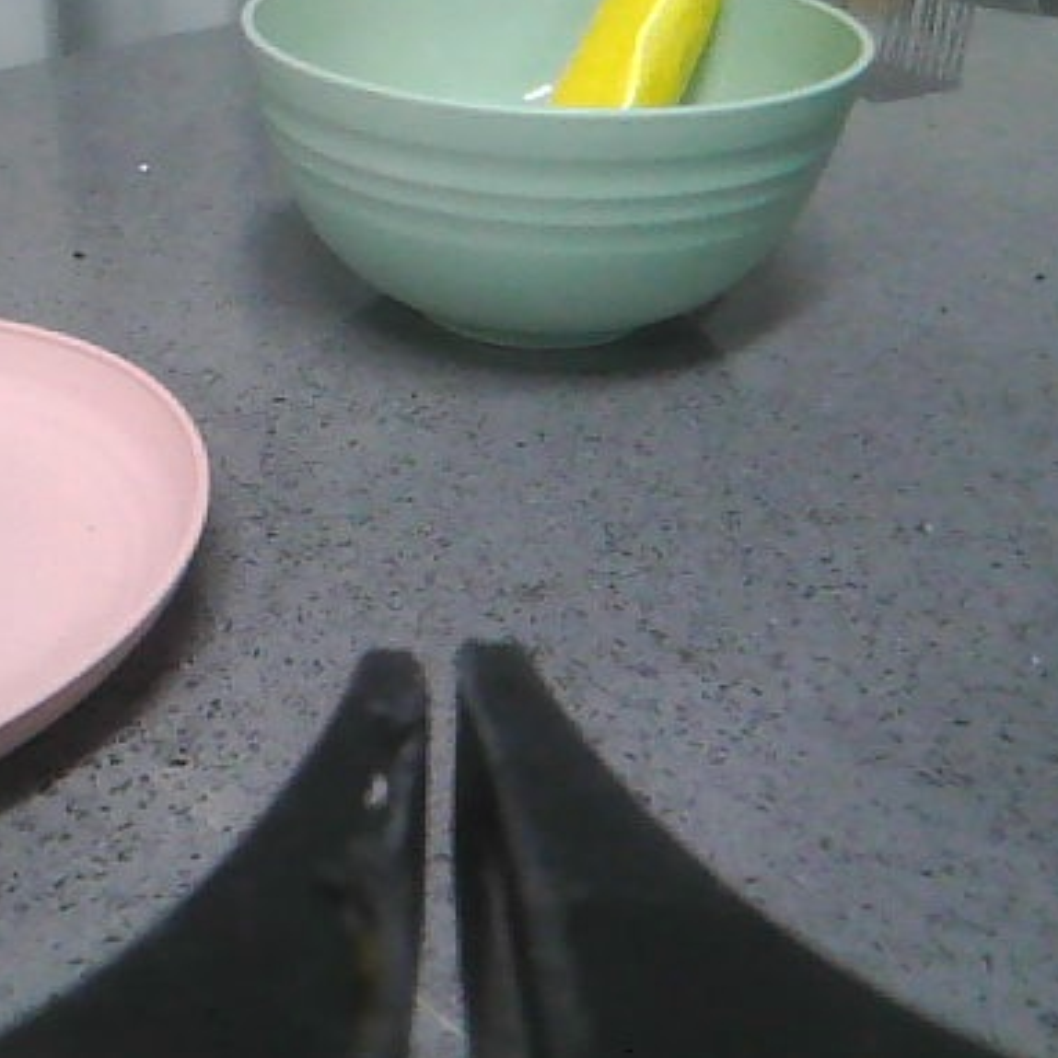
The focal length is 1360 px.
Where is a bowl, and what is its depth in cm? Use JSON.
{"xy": [529, 222], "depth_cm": 36.9}
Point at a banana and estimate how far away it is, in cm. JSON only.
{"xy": [650, 23], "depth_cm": 46.8}
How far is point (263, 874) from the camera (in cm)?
7.6
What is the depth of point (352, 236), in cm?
40.6
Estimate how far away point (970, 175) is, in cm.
62.1
